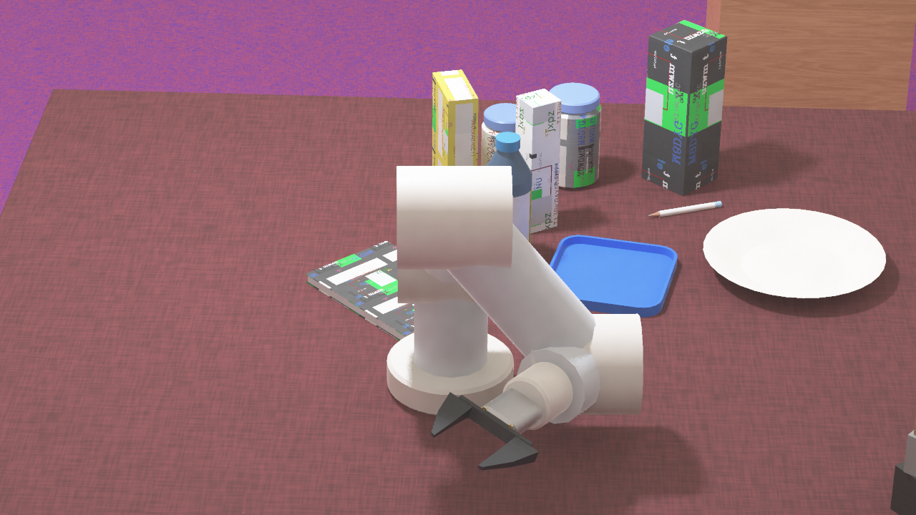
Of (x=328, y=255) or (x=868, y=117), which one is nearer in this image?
(x=328, y=255)

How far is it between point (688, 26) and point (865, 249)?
37.4cm

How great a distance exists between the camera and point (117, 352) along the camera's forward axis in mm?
2832

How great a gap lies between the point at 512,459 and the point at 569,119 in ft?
2.567

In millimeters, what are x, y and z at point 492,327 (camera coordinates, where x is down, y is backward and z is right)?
(82, -2890, 41)

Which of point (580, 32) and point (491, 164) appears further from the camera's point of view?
point (580, 32)

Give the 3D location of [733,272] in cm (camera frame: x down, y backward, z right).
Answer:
(1.8, -298.9, 33.6)

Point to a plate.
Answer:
(794,253)

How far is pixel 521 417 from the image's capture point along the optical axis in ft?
8.225

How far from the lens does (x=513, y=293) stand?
8.369 ft

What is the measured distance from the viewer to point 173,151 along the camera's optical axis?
3.274 metres

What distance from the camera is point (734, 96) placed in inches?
175.48

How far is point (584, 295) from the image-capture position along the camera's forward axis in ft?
9.681

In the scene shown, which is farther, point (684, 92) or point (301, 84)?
point (301, 84)

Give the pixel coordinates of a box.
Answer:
[683, 106]

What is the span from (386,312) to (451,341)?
0.207 metres

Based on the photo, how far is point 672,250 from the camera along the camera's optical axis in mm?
3026

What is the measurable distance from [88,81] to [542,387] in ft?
8.754

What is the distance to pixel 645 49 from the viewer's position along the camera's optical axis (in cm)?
517.8
